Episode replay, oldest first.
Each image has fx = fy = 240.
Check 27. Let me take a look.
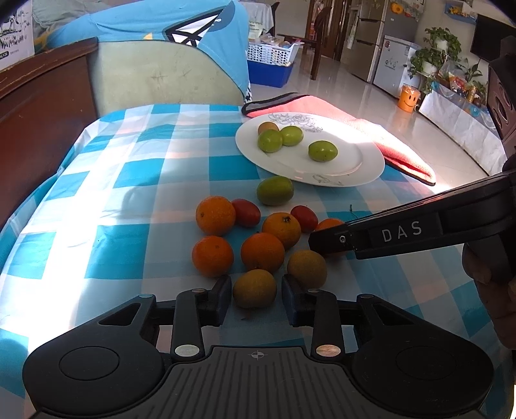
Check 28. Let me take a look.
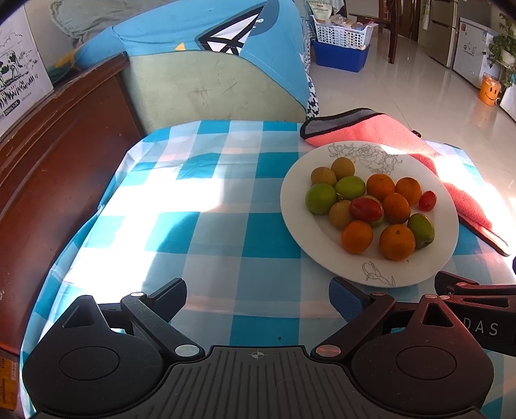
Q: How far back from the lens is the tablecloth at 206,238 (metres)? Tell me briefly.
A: Around 0.248 m.
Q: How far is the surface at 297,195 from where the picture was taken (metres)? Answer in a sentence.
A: I'd estimate 0.253 m.
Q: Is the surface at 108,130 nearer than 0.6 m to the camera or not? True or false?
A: True
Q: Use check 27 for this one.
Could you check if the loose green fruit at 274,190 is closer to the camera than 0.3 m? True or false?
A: True
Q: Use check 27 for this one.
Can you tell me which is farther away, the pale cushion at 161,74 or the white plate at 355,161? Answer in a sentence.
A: It would be the pale cushion.
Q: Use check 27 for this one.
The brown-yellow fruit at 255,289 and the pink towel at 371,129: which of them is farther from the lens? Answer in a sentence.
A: The more distant is the pink towel.
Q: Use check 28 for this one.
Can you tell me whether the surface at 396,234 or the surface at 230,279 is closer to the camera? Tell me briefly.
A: the surface at 396,234
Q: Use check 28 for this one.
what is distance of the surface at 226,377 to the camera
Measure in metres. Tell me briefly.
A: Somewhere near 0.050 m.
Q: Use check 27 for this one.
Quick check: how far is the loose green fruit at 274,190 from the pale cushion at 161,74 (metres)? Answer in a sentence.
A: The distance is about 0.354 m.
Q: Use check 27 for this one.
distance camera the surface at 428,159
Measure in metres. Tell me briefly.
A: Close to 1.180 m.
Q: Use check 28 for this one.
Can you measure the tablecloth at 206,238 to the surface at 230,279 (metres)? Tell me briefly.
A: Best guess: 0.056 m.
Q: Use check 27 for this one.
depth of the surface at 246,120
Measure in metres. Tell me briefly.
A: Maybe 0.391 m.
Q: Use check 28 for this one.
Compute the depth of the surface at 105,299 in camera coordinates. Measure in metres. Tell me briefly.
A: Roughly 0.213 m from the viewpoint.
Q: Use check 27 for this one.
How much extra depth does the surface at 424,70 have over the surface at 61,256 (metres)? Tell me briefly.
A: Approximately 1.470 m.
